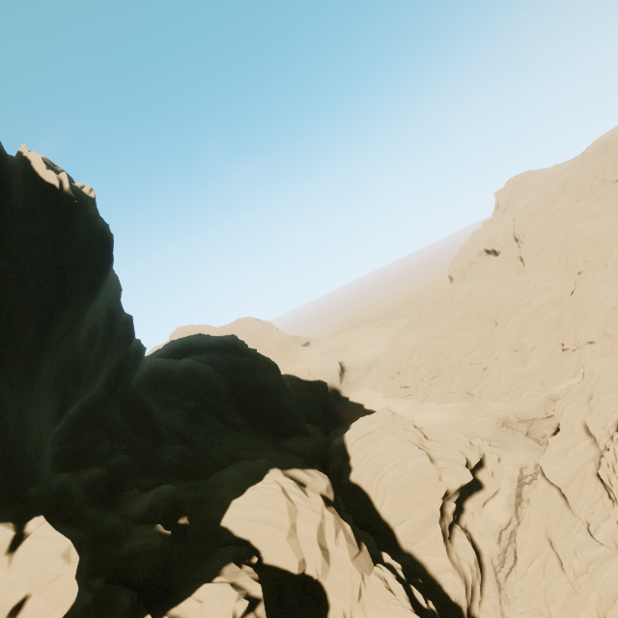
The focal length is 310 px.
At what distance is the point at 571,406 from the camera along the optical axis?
25.6 meters

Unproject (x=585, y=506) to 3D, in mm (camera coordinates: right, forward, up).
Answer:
(18536, 20703, -13231)

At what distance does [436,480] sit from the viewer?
79.5 ft

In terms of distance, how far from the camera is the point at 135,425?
74.8ft

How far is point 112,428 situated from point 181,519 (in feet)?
28.7

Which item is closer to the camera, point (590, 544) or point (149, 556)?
point (149, 556)

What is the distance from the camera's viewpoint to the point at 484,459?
105ft

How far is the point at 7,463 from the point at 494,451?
134ft

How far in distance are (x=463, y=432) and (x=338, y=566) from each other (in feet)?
108

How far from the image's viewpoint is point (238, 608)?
11555 millimetres

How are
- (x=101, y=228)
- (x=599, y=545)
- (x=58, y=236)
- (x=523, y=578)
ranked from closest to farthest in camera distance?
(x=58, y=236)
(x=101, y=228)
(x=599, y=545)
(x=523, y=578)

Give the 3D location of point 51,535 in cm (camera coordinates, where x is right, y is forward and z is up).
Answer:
(-835, 1003, -735)

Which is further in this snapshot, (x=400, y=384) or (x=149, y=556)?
(x=400, y=384)

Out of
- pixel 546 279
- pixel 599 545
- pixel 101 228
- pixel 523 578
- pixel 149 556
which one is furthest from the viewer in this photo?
pixel 546 279

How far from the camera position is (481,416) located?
42094mm

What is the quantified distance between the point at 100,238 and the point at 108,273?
2.37 meters

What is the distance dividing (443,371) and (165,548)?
1861 inches

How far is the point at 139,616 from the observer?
34.8 feet

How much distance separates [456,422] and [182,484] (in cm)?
4014

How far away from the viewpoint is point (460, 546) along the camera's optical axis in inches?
982

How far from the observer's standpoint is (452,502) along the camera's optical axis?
86.1 feet

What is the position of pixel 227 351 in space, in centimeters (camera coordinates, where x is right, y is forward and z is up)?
(-1145, 4334, -603)

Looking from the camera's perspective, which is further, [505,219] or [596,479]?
[505,219]
